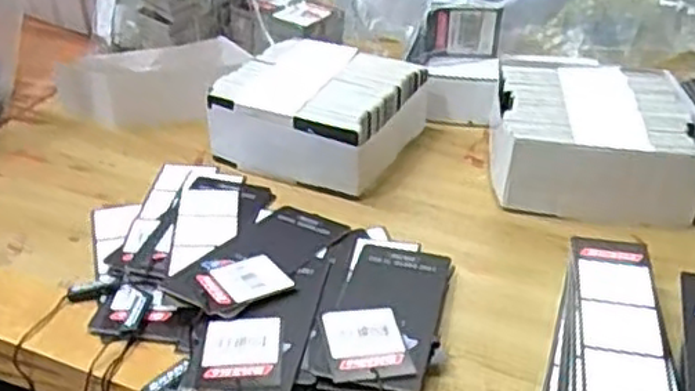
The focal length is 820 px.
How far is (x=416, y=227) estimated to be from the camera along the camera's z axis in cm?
49.4

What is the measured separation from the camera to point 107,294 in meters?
0.431

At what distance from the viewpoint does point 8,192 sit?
0.517 m

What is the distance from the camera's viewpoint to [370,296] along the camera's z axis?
0.419 m

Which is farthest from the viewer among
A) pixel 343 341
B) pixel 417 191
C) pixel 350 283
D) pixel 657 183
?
pixel 417 191

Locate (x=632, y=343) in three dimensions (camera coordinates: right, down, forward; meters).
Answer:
(0.128, 0.067, 0.368)

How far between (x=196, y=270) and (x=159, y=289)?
2.2 centimetres

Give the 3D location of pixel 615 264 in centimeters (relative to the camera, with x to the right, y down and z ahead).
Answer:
(13.6, 3.5, 41.6)

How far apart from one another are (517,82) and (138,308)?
0.938 feet

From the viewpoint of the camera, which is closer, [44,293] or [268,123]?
[44,293]

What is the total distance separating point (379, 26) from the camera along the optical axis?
66.2 cm

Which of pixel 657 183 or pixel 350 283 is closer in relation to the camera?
pixel 350 283

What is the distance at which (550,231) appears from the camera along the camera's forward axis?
49.3cm

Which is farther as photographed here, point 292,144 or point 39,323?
point 292,144

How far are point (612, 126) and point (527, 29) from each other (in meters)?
0.201

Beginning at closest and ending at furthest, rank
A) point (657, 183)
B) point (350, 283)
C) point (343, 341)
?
point (343, 341), point (350, 283), point (657, 183)

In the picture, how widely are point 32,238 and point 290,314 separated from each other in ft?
0.576

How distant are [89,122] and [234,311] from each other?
0.847ft

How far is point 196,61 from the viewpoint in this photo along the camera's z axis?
0.629 meters

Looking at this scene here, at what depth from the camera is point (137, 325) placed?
0.407 meters

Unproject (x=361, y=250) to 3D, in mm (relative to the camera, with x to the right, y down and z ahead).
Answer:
(8, 31, 456)

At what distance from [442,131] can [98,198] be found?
23.7 cm

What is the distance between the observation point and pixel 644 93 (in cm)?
52.2
